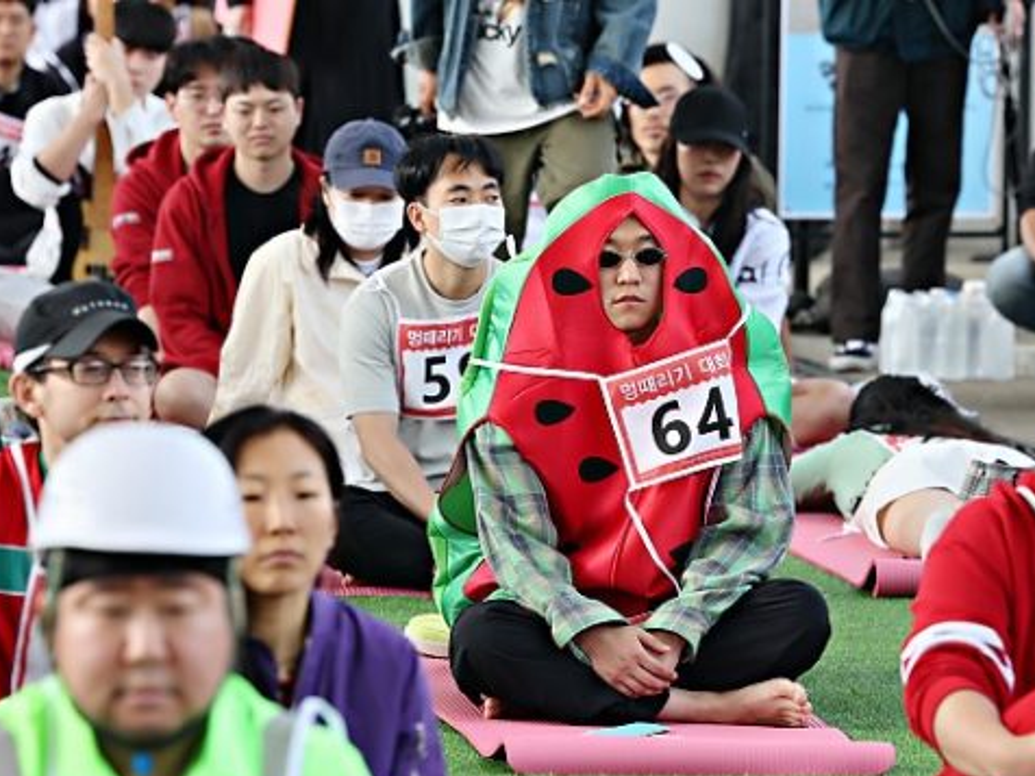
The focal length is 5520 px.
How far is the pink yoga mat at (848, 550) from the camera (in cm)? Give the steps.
Opposite edges: (795, 525), (917, 588)
Physical size ≈ 33.6 cm
Apparent size = √((917 - 795)² + (588 - 525)²) = 137 px
Depth = focal length × physical size / apparent size = 5520 × 33.6 / 137 = 1353.8 cm
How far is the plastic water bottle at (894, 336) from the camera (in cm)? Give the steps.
Opposite edges: (898, 289), (897, 373)
Physical size ≈ 29.4 cm
Apparent size = √((898 - 897)² + (373 - 289)²) = 84 px
Depth = focal length × physical size / apparent size = 5520 × 29.4 / 84 = 1932.0 cm
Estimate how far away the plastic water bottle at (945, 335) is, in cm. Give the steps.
Opposite edges: (948, 290), (947, 381)
Physical size ≈ 32.4 cm
Apparent size = √((948 - 947)² + (381 - 290)²) = 91 px
Depth = focal length × physical size / apparent size = 5520 × 32.4 / 91 = 1965.4 cm
